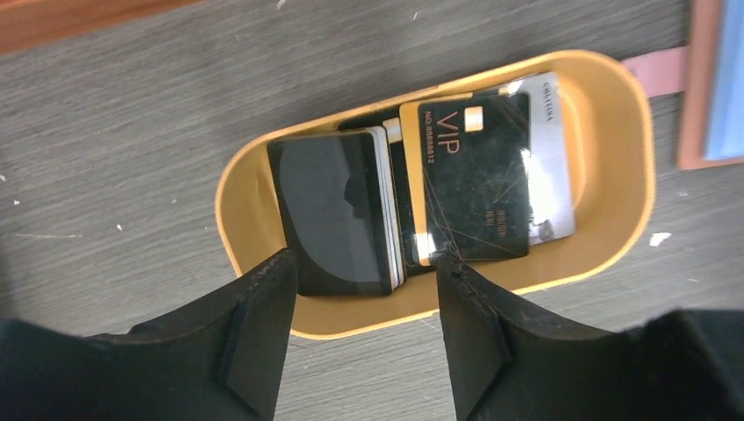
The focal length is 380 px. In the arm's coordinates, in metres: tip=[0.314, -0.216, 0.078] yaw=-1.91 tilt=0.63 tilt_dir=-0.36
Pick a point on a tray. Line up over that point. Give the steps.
Tray: at (603, 98)
Going straight down, the gripper lands at: (366, 228)
Error right in the picture: about 0.108 m
Error up in the picture: about 0.063 m
Picture right, in the arm's axes = (cos(yaw), sin(yaw)) = (cos(-1.91), sin(-1.91)) = (-0.333, -0.943)
Picture up, in the arm's axes = (-sin(yaw), cos(yaw)) = (0.943, -0.333)
Move = error right * picture right + error up * picture up = 0.108 * (-0.333, -0.943) + 0.063 * (0.943, -0.333) = (0.023, -0.123) m
Goal = tip + move = (0.314, -0.216) + (0.023, -0.123) = (0.337, -0.339) m
Distance to move = sqrt(0.023^2 + (-0.123)^2) = 0.125 m
Lined up already (within 0.02 m)? 0.125 >= 0.02, so no
